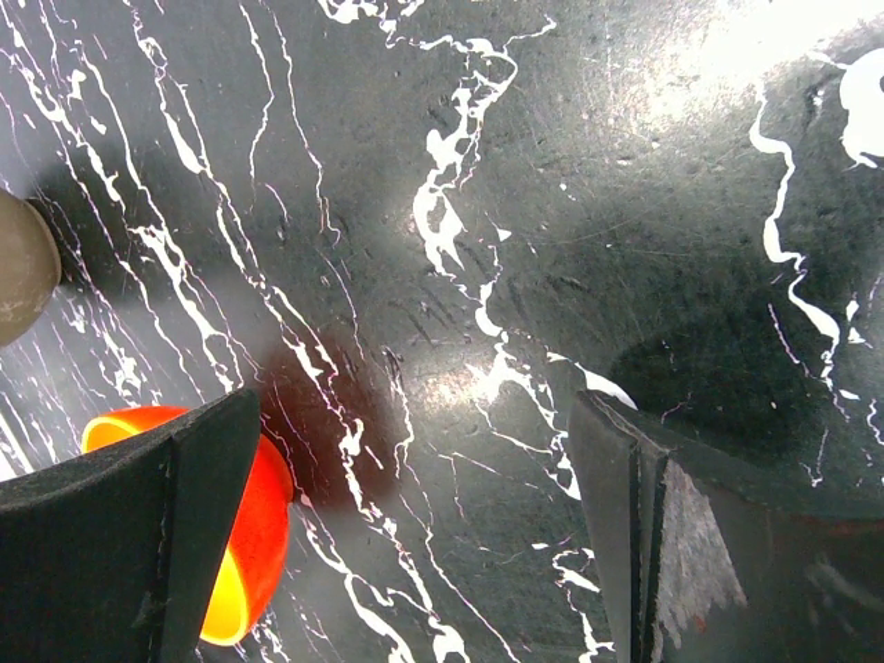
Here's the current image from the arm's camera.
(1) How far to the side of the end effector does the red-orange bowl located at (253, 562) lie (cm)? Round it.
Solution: left by 7 centimeters
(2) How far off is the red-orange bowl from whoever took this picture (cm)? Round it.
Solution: 21 centimeters
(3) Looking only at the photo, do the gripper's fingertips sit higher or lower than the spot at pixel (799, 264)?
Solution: lower
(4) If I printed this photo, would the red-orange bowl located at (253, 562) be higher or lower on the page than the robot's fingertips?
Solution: lower
